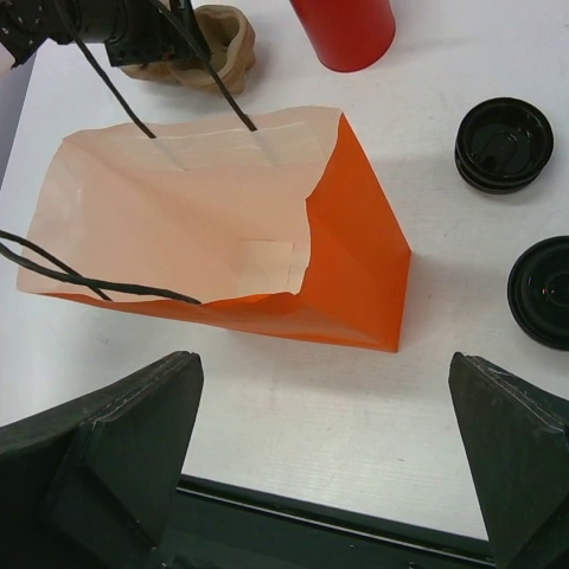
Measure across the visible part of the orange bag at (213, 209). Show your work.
True size: about 28.9 cm
Edges: (43, 185), (403, 236)
Size in pixels = sqrt((403 - 43)^2 + (236 - 185)^2) = 364 px
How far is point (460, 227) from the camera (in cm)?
48.8
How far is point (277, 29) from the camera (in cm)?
63.4
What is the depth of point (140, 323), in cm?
59.7
